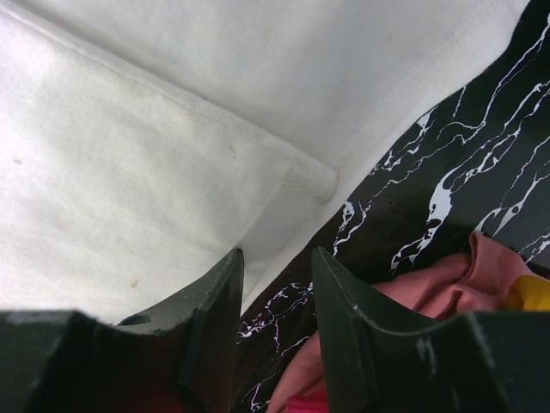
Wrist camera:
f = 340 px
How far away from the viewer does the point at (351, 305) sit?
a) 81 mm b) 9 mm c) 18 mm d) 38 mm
a
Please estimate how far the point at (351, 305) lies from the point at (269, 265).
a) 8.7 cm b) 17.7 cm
a
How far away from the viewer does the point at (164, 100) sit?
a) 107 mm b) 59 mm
a
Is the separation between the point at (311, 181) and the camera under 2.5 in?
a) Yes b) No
b
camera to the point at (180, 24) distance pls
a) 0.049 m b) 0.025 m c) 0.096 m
c
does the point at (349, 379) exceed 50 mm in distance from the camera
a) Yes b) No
a
